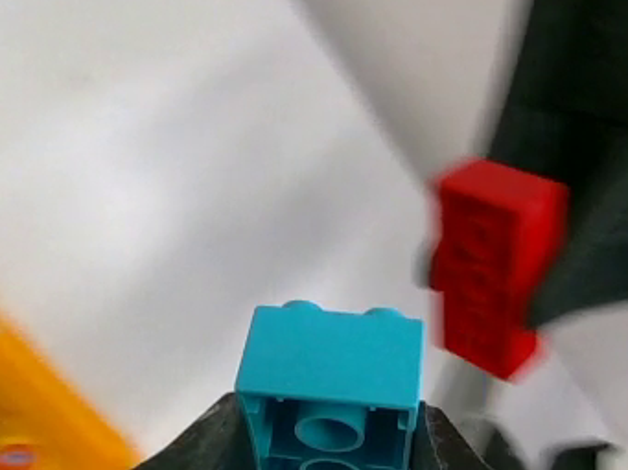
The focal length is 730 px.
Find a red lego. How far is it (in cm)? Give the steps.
Location: (501, 214)
Endpoints: (464, 358), (511, 168)
Span in the image = sqrt((511 - 464)^2 + (358 - 168)^2) = 196 px
Real span: about 5.8 cm
Distance = focal length * real span / span in the image = 730 * 5.8 / 196 = 21.6 cm
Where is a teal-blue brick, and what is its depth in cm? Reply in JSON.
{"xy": [330, 380], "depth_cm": 12.5}
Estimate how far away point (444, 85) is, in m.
0.76
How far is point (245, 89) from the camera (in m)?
0.62
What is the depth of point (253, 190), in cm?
59.4
